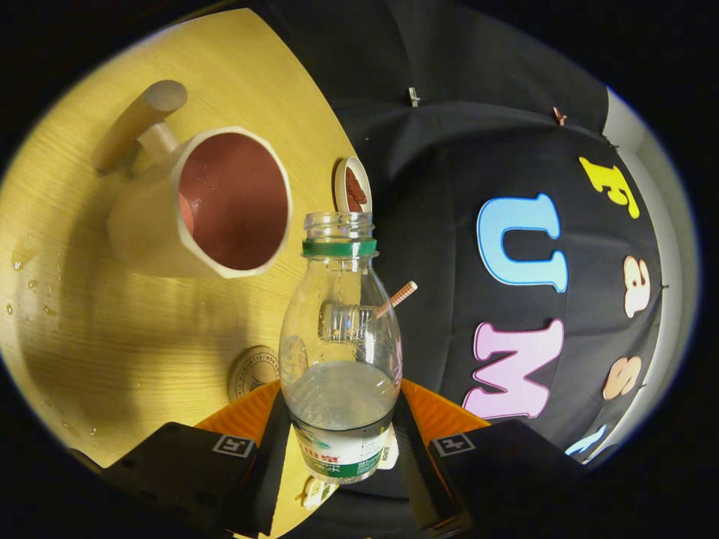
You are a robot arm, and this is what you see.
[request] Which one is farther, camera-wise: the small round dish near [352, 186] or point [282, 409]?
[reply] The small round dish near [352, 186]
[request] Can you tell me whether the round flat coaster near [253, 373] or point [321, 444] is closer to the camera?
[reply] Point [321, 444]
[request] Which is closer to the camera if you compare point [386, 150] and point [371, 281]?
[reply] Point [371, 281]
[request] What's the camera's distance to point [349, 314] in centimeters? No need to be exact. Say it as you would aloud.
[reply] Nine centimetres
